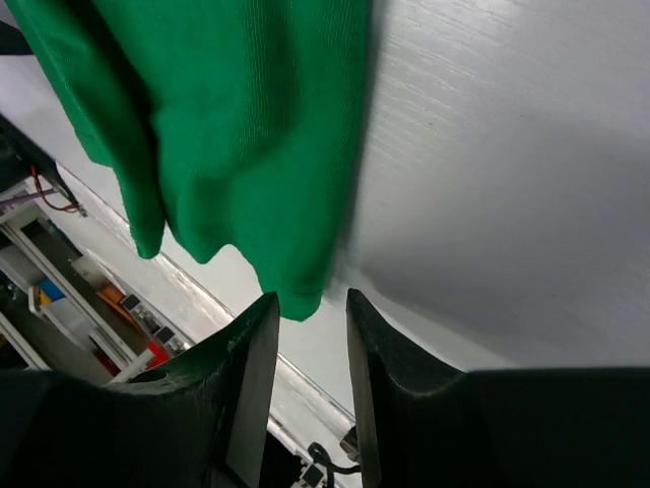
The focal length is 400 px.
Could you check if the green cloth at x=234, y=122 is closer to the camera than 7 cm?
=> No
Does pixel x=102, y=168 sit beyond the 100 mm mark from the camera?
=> Yes
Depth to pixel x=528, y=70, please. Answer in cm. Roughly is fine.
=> 7
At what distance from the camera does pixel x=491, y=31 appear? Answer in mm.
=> 67
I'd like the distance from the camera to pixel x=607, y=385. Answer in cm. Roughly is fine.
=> 3
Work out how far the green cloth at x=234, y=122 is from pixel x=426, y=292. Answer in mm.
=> 79
